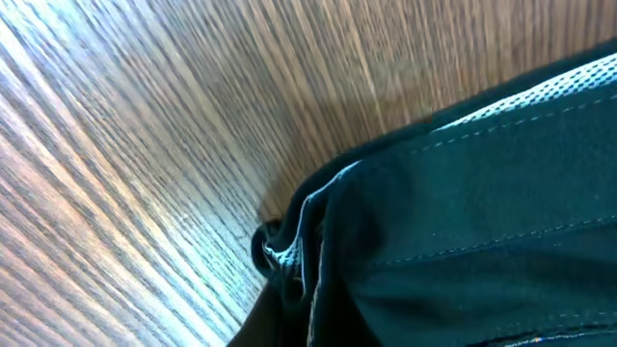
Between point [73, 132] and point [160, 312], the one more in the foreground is point [73, 132].
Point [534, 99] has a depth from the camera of 80 mm.
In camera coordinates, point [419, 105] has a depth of 77 mm.
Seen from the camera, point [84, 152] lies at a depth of 76 mm.
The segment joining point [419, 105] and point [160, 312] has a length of 108 mm.
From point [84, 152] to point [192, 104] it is 30 mm.
